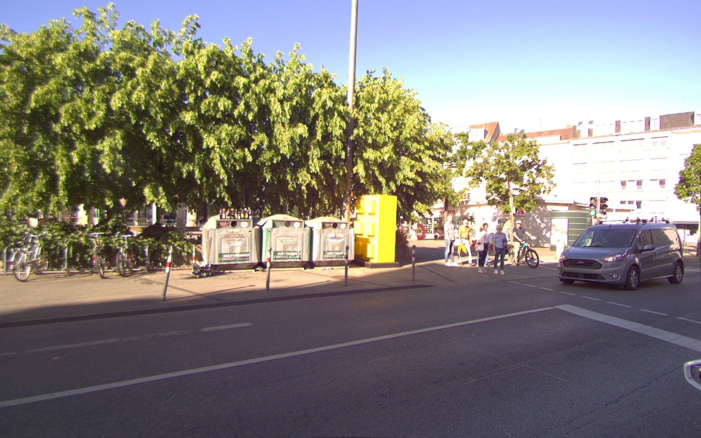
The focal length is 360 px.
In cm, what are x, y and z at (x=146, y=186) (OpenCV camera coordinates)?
(-588, -97, 1024)

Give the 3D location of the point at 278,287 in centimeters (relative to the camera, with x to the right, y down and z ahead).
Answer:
(-184, 155, 882)

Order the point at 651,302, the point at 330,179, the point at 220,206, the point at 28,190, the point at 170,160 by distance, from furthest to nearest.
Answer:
the point at 220,206 → the point at 330,179 → the point at 170,160 → the point at 28,190 → the point at 651,302

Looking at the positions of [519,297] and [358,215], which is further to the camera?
[358,215]

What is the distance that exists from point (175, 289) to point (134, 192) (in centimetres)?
384

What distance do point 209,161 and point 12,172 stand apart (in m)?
4.30

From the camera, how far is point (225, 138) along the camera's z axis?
10.4 metres

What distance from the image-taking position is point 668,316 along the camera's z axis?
250 inches

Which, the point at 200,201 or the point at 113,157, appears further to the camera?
the point at 200,201

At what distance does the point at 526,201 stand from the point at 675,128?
49.4 metres

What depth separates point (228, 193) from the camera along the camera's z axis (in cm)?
1349

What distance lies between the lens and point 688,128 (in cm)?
5358

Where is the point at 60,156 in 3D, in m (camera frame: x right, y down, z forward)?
(-7.31, -1.58, 8.98)

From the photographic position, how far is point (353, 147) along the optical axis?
44.4 ft

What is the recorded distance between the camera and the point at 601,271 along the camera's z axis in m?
9.55

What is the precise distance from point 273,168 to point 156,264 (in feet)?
14.5

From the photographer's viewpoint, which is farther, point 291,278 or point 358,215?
point 358,215

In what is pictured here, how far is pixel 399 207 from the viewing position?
551 inches

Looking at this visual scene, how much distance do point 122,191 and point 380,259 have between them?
8129 millimetres

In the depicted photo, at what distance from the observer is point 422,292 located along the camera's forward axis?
8.91m

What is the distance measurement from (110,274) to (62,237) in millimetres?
2039

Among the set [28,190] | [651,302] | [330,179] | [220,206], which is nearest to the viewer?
[651,302]

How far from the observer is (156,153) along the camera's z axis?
10.3 metres
